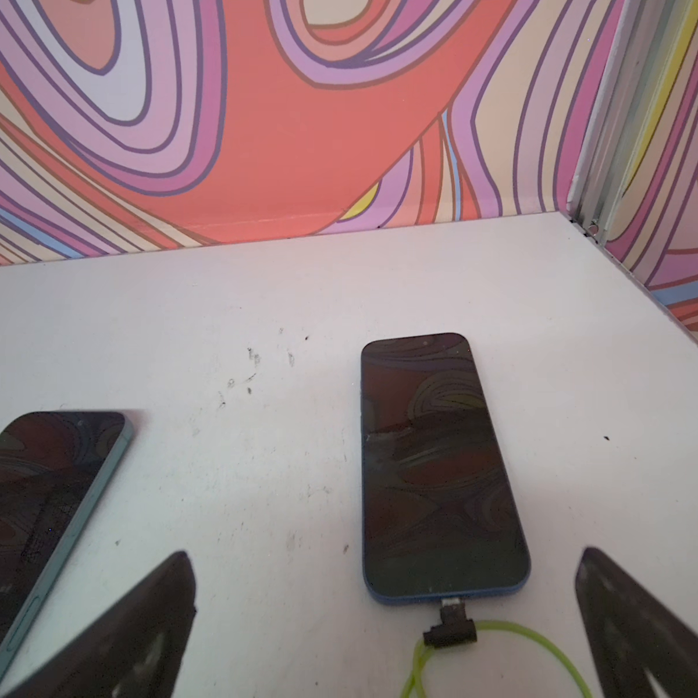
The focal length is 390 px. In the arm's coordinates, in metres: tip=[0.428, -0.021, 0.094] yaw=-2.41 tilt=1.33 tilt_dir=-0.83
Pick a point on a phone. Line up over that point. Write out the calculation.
Phone: at (444, 534)
Where the gripper would land: (390, 667)
Offset right in the image ≈ 0.023 m
Offset up in the image ≈ 0.044 m
Image right, in the arm's axes = (cos(yaw), sin(yaw)) = (cos(-2.41), sin(-2.41)) = (-0.744, -0.668)
Image up, in the arm's axes = (-sin(yaw), cos(yaw)) = (0.668, -0.744)
Move = offset right × image right + offset up × image up = 0.023 × (-0.744, -0.668) + 0.044 × (0.668, -0.744) = (0.012, -0.048) m
New position = tip + move = (0.428, -0.021) + (0.012, -0.048) = (0.440, -0.069) m
Distance to move = √(0.012² + (-0.048)²) = 0.049 m
Lined up before the move (within 0.02 m)? 0.049 ≥ 0.02, so no
